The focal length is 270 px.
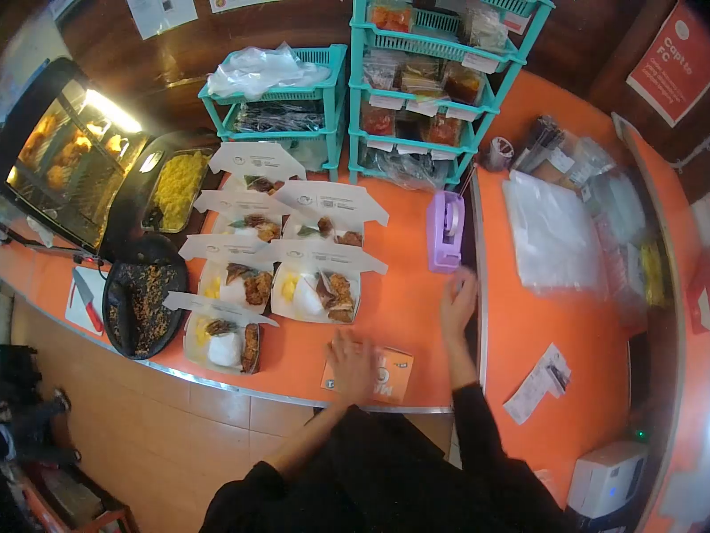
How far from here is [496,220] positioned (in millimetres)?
623

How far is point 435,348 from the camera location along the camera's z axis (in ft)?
2.075

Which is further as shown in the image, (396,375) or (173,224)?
(173,224)

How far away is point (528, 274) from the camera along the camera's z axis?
1.850 feet

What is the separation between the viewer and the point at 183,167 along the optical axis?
0.713 meters

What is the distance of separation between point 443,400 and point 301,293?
44.4cm

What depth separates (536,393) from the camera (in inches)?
18.94

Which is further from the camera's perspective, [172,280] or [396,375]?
[172,280]

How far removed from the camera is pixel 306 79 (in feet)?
1.568

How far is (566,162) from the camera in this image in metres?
0.556

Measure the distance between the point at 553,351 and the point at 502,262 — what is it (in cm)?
26.5

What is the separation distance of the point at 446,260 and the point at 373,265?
172 millimetres

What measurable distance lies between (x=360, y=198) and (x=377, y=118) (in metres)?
0.217

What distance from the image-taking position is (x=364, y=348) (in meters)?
0.531

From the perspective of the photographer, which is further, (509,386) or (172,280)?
(172,280)

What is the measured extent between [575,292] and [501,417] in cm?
38.2

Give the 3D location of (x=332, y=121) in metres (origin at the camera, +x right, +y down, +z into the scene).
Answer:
(-0.053, -0.318, 0.541)

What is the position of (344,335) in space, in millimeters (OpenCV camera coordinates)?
(-22, 140, 544)

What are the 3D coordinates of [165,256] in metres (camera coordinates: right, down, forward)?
(-0.540, -0.034, 0.642)

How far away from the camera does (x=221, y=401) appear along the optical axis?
1224 millimetres

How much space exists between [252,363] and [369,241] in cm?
42.0
